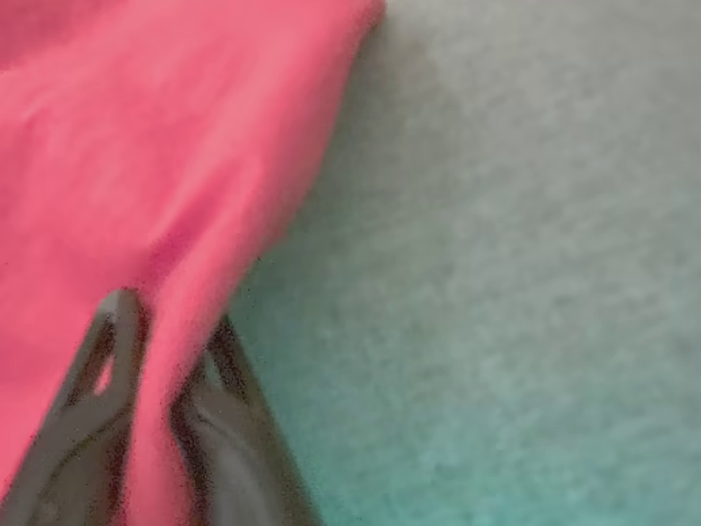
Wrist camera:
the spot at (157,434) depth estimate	73mm.
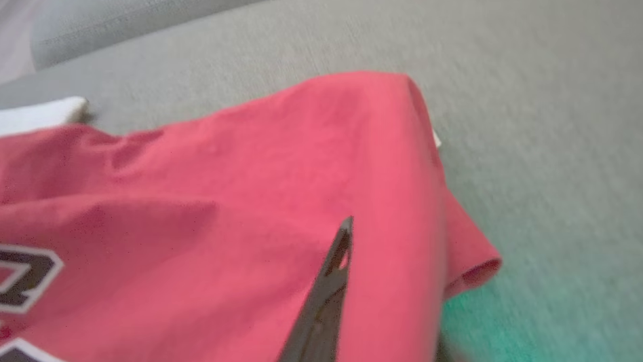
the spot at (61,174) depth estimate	138mm.
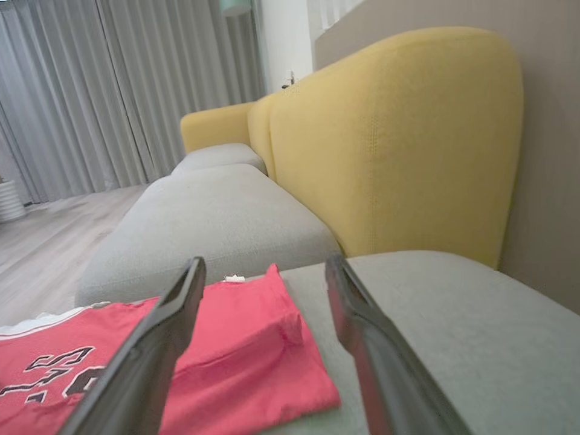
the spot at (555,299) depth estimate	563mm.
